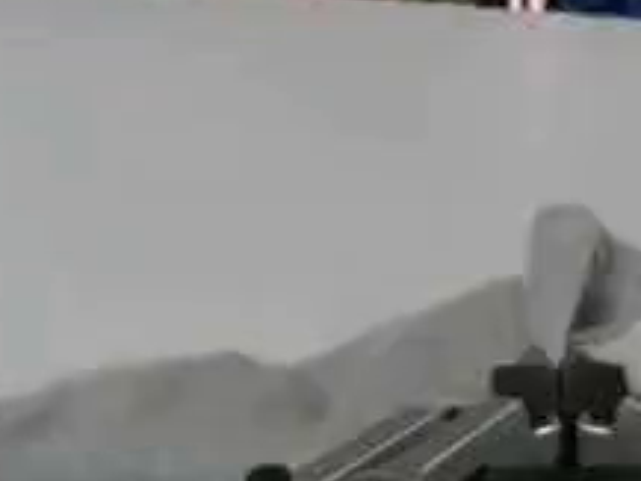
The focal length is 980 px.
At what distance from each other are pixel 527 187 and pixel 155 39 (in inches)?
9.01

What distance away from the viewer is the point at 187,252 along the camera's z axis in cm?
38.6

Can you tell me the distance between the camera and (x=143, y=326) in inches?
13.87

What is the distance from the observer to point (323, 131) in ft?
1.507

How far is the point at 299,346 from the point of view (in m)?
0.340

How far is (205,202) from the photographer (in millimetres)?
413

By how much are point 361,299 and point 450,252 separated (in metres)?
0.044

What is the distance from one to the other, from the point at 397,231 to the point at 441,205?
0.089 feet

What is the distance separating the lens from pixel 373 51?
0.528 m

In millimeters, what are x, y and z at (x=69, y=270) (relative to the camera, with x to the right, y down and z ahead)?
(-87, 10, 380)

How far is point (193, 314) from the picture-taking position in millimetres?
357

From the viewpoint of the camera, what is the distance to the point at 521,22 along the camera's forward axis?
562mm

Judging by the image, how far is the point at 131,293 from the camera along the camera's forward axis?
0.368 m

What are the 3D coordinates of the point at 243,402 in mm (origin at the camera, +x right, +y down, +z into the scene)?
(-20, 45, 286)

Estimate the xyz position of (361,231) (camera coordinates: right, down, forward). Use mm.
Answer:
(18, -4, 394)

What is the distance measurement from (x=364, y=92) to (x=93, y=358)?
0.207 m
